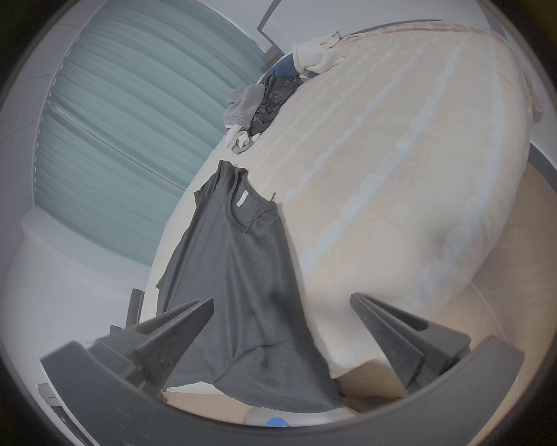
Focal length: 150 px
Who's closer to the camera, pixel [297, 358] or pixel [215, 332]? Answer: pixel [297, 358]
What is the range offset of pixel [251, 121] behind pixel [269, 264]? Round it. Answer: approximately 0.21 m
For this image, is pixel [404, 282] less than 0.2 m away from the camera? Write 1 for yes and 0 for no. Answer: 1
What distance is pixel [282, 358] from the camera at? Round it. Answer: approximately 0.09 m
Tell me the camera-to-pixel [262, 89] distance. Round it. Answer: approximately 0.37 m
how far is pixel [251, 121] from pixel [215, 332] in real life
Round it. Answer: approximately 0.46 m
